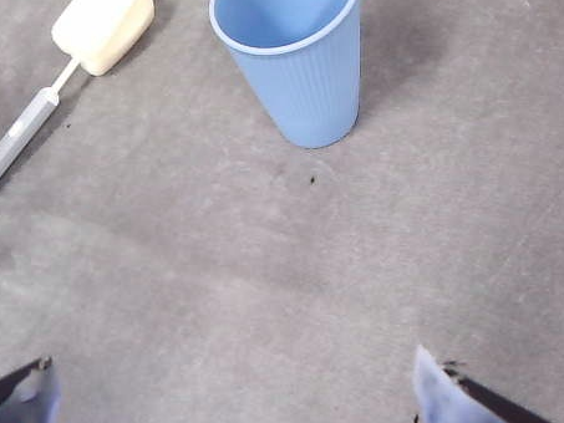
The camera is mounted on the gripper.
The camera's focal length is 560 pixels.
By the rule that equal-sized things look smaller with distance, which of two equal-sized objects at these positions would seem largest, the brush @ 37,115 or the cup @ 290,54?
Answer: the cup
If a wipe transition reveals the image starting from the right edge, is the gripper revealed after or before the brush @ 37,115?
Answer: before
If the cup @ 290,54 should be pushed away from the brush @ 37,115, do the fingers go on its left or right side in the camera image?
Answer: left
